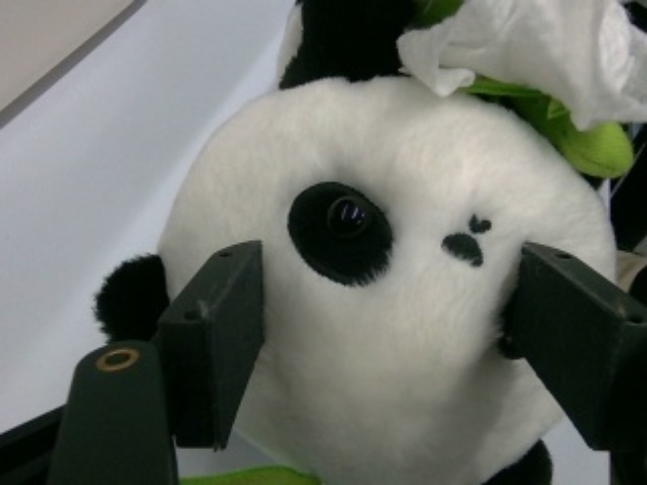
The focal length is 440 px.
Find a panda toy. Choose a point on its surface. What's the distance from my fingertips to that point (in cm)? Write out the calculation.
Where the fingertips would meet: pixel (387, 271), depth ≈ 11.4 cm
Panda toy: pixel (393, 184), depth ≈ 9.9 cm
Forward = object depth − fingertip depth = 9.9 − 11.4 = -1.5 cm
Right of the fingertips ≈ 0.0 cm
Down from the fingertips ≈ -2.1 cm
Total distance = √(forward² + right² + down²) = √((-1.5)² + 0.0² + (-2.1)²) = 2.6 cm
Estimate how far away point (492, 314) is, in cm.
8.5
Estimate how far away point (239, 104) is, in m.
0.251
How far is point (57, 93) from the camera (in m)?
0.236
